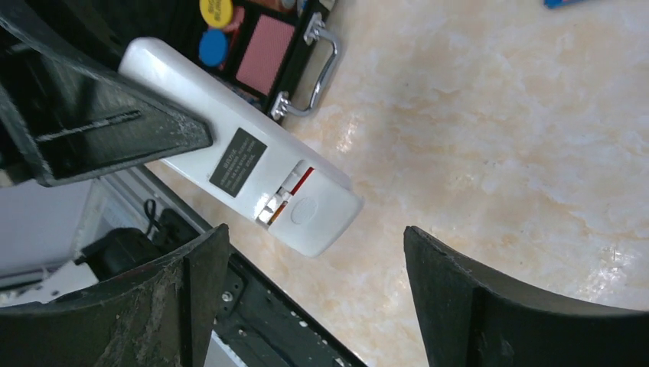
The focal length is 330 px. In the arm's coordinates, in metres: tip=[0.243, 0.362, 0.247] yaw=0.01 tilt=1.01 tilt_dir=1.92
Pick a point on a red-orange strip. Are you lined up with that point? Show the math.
Red-orange strip: pixel (301, 181)
Spot straight below the gripper: (348, 226)
Offset right in the image ~ -0.019 m
Offset up in the image ~ 0.024 m
Image right, in the arm's axes = (cos(yaw), sin(yaw)) = (cos(0.01), sin(0.01)) = (1.000, 0.010)
Image up, in the arm's axes = (-sin(yaw), cos(yaw)) = (-0.010, 1.000)
Move = offset right * image right + offset up * image up = -0.019 * (1.000, 0.010) + 0.024 * (-0.010, 1.000) = (-0.019, 0.024) m
Goal = tip + move = (0.243, 0.362) + (-0.019, 0.024) = (0.224, 0.386) m
Distance to move = sqrt((-0.019)**2 + 0.024**2) = 0.031 m
Lined up (within 0.02 m)? 0.031 >= 0.02, so no
